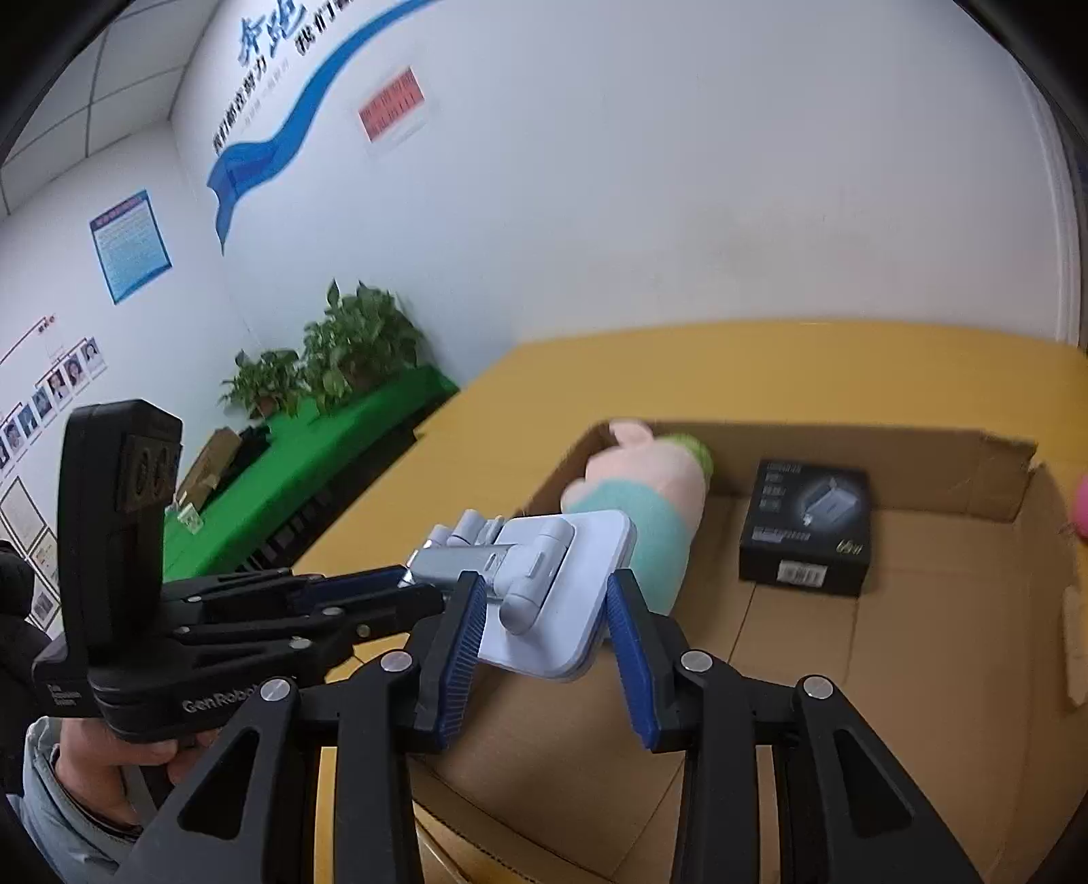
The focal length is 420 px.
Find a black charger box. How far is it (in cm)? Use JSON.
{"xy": [806, 535], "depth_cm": 24.8}
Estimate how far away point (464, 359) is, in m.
1.155
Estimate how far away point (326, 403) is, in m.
1.167
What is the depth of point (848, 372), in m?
0.452
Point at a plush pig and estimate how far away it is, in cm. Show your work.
Pixel: (655, 480)
Edge pixels: (564, 491), (695, 530)
Span in the image = √((695 - 564)² + (530 - 491)²) = 137 px
True span ≈ 10.0 cm
Distance = focal length · true span / span in the image = 420 · 10.0 / 137 = 30.7 cm
